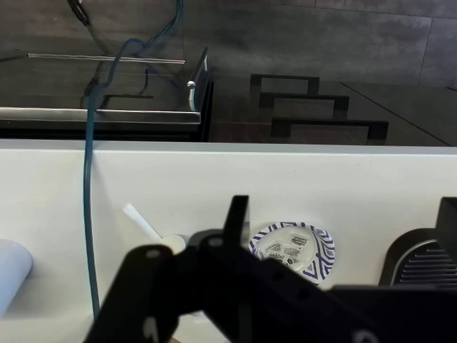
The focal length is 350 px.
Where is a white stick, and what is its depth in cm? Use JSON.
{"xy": [131, 211], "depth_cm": 51.3}
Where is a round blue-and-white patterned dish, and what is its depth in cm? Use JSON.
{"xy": [314, 272], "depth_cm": 58.4}
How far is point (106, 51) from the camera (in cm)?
123.8
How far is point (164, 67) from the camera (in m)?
0.999
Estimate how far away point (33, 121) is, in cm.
50.8
